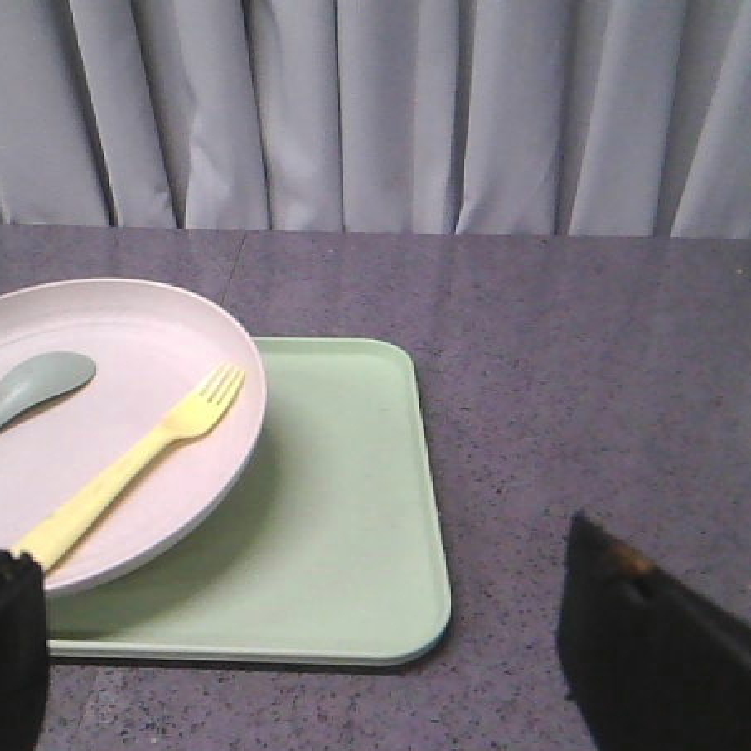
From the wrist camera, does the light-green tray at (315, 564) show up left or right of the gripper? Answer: right
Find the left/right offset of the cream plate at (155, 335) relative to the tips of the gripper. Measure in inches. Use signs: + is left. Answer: 3.5
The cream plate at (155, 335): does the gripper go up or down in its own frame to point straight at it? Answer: down
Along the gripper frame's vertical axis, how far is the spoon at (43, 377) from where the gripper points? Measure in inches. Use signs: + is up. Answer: -4.3
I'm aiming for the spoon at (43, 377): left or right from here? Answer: left
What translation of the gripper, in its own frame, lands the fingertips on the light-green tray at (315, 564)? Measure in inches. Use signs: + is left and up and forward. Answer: (-0.5, -6.1, 9.7)
